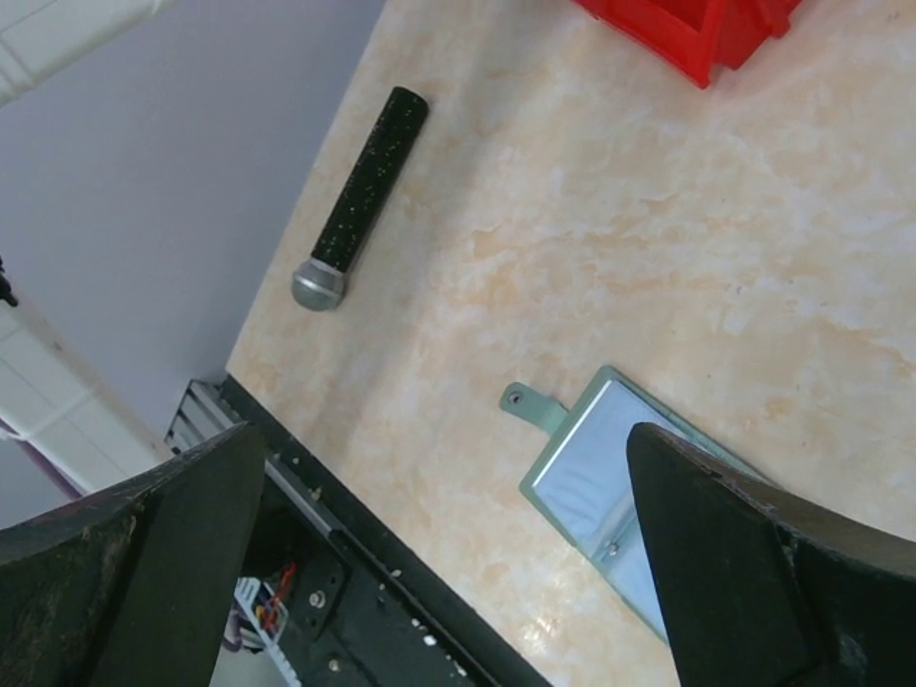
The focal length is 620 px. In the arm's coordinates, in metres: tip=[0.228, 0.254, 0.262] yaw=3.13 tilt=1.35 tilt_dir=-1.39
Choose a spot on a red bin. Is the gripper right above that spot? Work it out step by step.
Red bin: pixel (703, 32)
Spot straight below the gripper: (755, 531)
Offset right in the picture: about 0.040 m (measured in the arm's xy plane; from this camera angle, the point appears left of the landing spot)
Offset up in the picture: about 0.278 m
Picture right, in the arm's axes = (cos(yaw), sin(yaw)) = (cos(3.13), sin(3.13)) = (-1.000, 0.012)
Picture up, in the arm's axes = (-sin(yaw), cos(yaw)) = (-0.012, -1.000)
Move = offset right * picture right + offset up * picture up = 0.040 * (-1.000, 0.012) + 0.278 * (-0.012, -1.000) = (-0.043, -0.278) m
Goal = tip + move = (0.228, 0.254) + (-0.043, -0.278) = (0.185, -0.024) m
Length of the move = sqrt((-0.043)^2 + (-0.278)^2) = 0.281 m
Lined up (within 0.02 m)? 0.281 >= 0.02, so no
